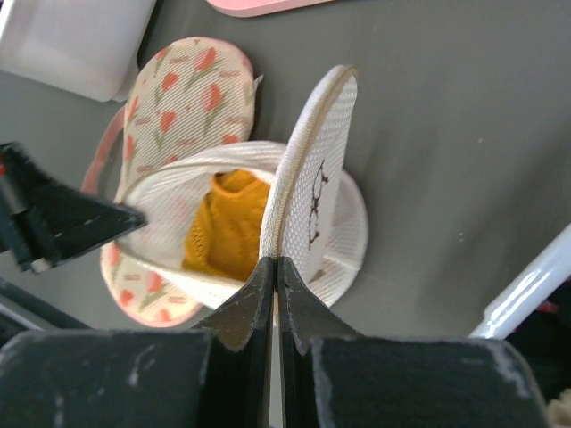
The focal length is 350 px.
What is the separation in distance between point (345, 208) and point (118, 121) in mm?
345

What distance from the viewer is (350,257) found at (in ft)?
1.00

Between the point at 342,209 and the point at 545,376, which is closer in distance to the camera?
the point at 545,376

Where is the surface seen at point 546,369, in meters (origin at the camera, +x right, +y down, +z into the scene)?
(0.148, 0.086, 0.195)

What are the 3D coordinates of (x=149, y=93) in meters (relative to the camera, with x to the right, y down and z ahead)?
(-0.149, -0.136, 0.380)

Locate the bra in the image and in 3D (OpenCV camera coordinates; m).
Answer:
(227, 222), at (-0.053, 0.005, 0.323)

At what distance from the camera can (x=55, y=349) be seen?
0.03 m

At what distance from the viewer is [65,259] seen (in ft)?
0.95

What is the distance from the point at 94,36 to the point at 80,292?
0.33m

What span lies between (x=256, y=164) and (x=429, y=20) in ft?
0.71

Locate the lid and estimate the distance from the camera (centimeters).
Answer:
[326,178], 16.9 centimeters

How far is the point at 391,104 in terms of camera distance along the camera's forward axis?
335mm

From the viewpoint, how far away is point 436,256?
31.1 centimetres

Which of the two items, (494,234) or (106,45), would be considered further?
(106,45)

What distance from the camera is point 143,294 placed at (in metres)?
0.38

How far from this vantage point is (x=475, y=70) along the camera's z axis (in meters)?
0.31

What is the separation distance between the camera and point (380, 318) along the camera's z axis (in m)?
0.33

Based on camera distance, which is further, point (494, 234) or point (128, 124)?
point (128, 124)

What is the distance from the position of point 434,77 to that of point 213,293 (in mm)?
277
